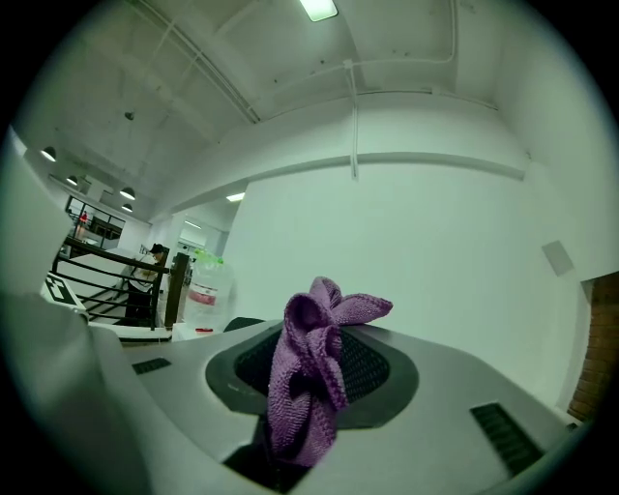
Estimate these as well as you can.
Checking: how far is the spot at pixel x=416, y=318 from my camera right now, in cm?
52.8 cm
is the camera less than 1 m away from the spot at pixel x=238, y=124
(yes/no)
No
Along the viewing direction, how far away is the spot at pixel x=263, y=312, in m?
0.825 m
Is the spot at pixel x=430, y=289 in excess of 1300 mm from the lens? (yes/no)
No
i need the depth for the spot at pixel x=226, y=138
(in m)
2.150 m
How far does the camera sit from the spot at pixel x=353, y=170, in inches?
33.5 in
